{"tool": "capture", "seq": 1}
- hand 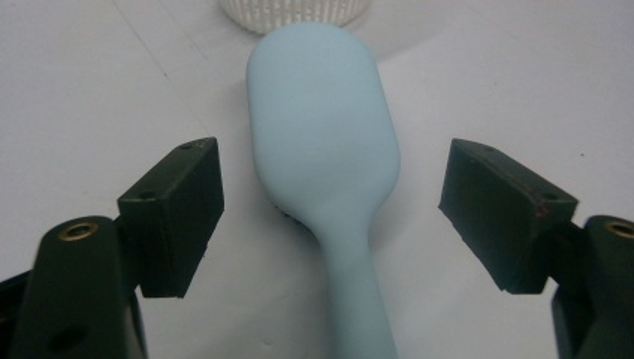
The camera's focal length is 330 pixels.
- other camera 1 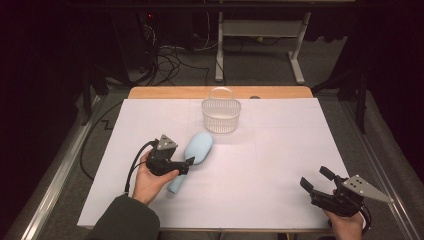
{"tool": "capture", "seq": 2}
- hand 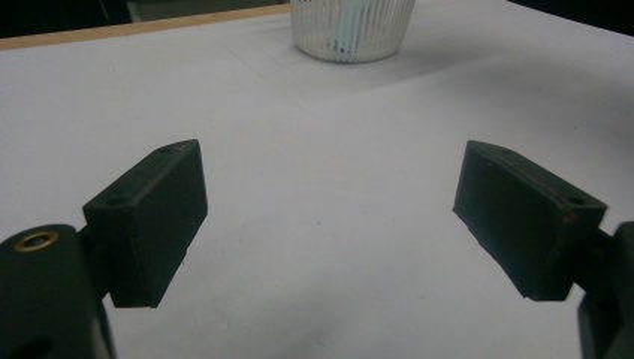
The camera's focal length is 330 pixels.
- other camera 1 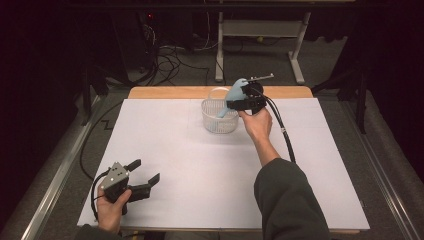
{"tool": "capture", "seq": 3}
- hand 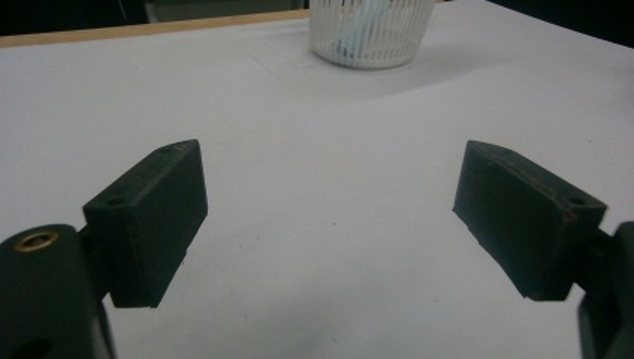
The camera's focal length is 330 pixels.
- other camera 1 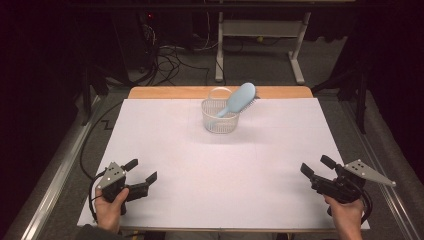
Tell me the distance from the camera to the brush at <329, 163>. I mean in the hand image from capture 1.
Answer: 14.8 cm
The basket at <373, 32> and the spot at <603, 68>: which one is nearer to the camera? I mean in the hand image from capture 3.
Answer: the basket at <373, 32>
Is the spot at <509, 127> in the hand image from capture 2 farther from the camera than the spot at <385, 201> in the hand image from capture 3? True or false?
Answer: true
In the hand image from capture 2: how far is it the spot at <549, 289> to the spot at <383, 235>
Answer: 10.3 cm
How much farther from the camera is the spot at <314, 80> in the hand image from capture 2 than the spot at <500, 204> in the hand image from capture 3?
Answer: 21.6 cm
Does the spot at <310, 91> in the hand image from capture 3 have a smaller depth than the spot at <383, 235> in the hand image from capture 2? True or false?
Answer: false
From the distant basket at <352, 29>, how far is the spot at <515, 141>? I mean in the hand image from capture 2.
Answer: 17.5 cm
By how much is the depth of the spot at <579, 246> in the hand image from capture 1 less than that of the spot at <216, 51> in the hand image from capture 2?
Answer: 26.7 cm
